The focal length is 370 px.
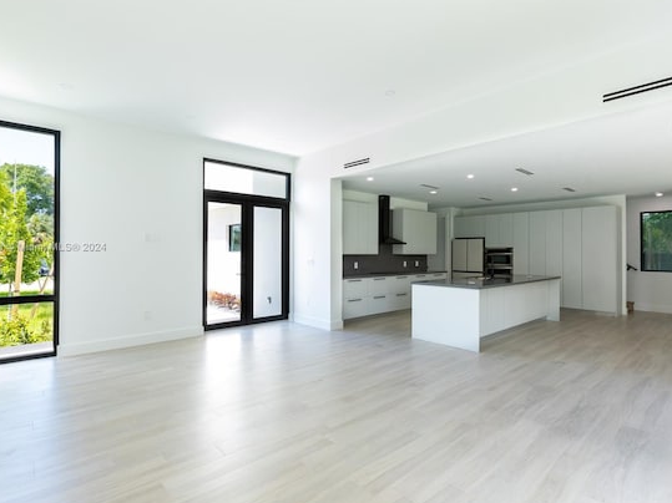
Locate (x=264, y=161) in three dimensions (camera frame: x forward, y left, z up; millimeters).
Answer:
(6644, 1255, 1608)

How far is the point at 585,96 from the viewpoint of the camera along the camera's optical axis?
332 cm

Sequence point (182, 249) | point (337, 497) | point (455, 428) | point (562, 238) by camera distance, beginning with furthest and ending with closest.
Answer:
1. point (562, 238)
2. point (182, 249)
3. point (455, 428)
4. point (337, 497)

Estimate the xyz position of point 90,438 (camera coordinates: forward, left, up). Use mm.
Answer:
(2671, 1716, -1312)

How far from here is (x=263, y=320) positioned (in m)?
6.74

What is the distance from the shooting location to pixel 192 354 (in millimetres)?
4809

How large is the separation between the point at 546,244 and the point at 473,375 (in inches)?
238

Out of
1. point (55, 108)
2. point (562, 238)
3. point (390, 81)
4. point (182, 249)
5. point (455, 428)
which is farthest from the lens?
point (562, 238)

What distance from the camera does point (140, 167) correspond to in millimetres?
5316

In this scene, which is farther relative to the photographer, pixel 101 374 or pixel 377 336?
pixel 377 336

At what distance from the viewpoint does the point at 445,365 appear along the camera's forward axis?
4.26m

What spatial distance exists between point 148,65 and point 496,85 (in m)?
3.42

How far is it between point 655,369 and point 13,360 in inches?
289

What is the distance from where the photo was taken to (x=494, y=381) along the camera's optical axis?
3721 millimetres

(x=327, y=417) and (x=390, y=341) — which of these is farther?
(x=390, y=341)

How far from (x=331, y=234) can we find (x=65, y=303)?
12.4 feet

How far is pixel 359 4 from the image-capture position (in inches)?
103

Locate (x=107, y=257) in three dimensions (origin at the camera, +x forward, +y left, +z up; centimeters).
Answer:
(505, 303, -7)

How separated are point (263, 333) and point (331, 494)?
162 inches

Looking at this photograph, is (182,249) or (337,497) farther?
(182,249)

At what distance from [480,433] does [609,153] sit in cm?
400

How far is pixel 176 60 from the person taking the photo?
341cm

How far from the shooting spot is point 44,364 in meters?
4.42
